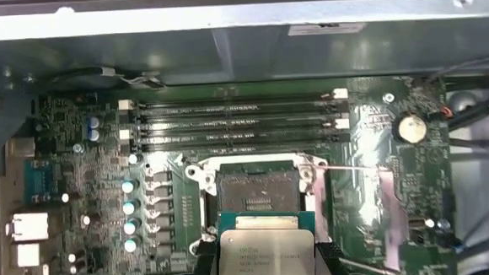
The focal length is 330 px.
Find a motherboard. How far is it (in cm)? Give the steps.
Location: (134, 171)
Opposite edges: (21, 208), (450, 176)
Apparent size = sqrt((450 - 21)^2 + (208 - 176)^2) = 430 px
True size ≈ 30.6 cm
Depth = focal length * true size / apparent size = 330 * 30.6 / 430 = 23.5 cm
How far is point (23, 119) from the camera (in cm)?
19.6
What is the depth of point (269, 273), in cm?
14.3
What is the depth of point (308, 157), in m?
0.243
